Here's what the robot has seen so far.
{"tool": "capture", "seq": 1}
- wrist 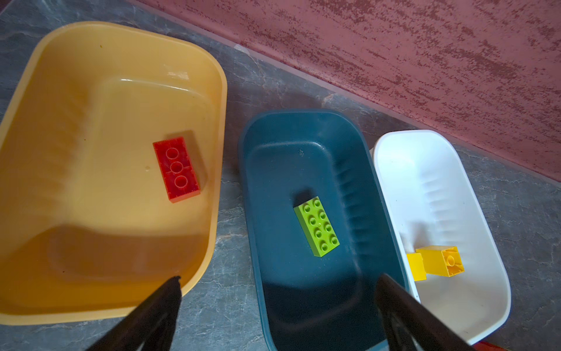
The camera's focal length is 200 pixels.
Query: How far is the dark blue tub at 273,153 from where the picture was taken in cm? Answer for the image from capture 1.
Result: 27.9 cm
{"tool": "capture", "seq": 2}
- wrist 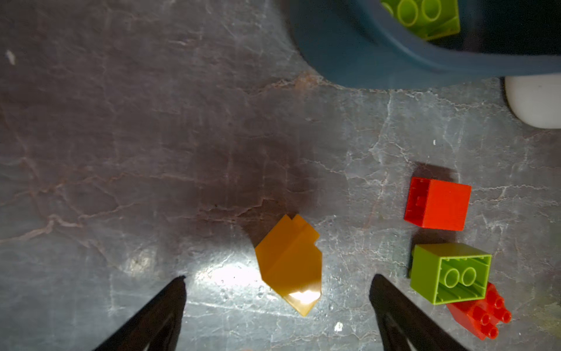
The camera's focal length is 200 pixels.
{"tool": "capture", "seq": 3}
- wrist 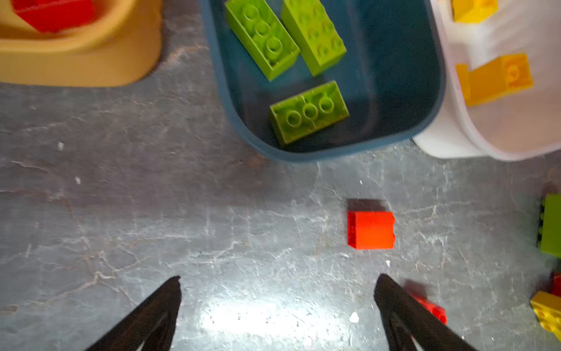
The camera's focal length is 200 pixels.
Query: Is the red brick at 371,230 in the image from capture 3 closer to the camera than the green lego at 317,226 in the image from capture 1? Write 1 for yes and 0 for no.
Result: 1
